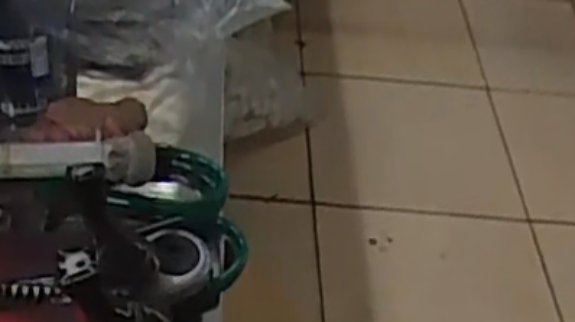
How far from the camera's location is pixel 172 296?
395 mm

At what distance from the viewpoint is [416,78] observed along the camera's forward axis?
2149mm

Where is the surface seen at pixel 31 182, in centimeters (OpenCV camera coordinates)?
(-12.9, 1.0, 44.6)

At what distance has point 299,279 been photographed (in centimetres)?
159.9

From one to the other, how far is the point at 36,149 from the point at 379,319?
1240 millimetres

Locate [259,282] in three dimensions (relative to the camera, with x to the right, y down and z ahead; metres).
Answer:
(-0.049, 0.211, 1.567)

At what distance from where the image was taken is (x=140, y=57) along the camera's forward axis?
0.546 metres

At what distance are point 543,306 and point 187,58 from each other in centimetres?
133.5

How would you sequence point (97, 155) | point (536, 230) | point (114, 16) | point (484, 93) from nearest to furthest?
point (97, 155) < point (114, 16) < point (536, 230) < point (484, 93)

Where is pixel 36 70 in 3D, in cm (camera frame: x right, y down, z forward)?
(-13.6, -5.0, 48.4)

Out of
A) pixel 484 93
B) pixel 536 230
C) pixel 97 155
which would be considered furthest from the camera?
pixel 484 93

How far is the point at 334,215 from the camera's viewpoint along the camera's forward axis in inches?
67.02

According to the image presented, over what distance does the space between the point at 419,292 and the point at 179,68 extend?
1.194 m

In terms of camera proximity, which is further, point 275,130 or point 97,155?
point 275,130

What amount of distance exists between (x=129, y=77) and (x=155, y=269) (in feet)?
0.643

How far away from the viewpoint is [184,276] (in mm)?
396

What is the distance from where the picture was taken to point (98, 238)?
1.217 feet

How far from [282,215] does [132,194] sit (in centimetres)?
122.6

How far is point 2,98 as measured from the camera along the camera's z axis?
0.493 meters

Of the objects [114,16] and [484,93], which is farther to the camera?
[484,93]

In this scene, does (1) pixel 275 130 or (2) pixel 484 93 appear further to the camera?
(2) pixel 484 93

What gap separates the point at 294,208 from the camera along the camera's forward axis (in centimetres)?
168.9

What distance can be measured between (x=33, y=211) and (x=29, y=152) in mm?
32
